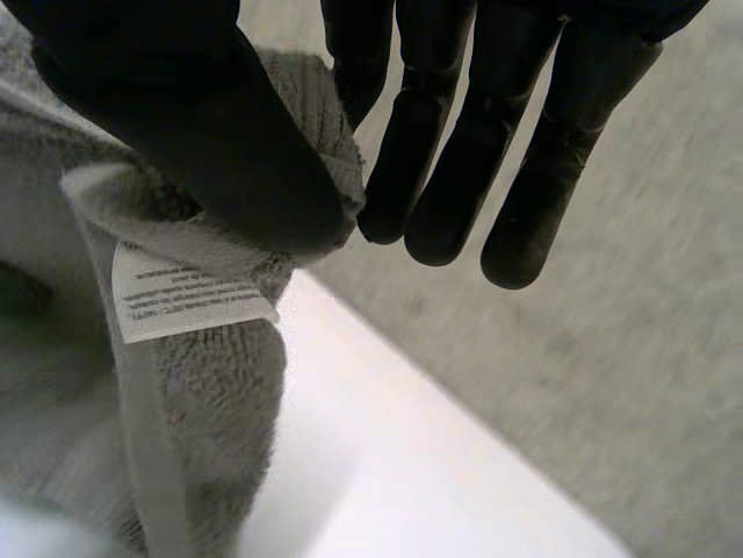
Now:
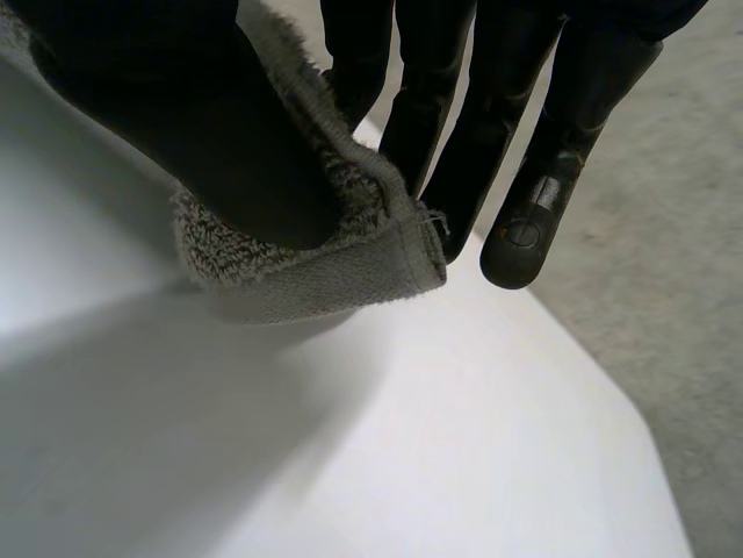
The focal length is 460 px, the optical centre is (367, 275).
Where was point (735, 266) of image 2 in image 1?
[691, 401]
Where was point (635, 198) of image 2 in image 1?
[586, 340]
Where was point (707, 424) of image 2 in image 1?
out of view
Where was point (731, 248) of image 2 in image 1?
[684, 384]
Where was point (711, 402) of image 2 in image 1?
[700, 541]
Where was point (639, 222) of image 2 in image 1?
[593, 363]
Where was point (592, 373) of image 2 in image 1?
[573, 523]
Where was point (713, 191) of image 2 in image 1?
[655, 331]
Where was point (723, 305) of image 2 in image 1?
[689, 439]
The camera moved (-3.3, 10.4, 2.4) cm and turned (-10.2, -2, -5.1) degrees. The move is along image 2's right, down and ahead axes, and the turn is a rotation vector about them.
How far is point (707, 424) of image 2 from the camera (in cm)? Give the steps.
In image 1: out of view, so can't triangulate
Depth by eye ≈ 61.0 cm
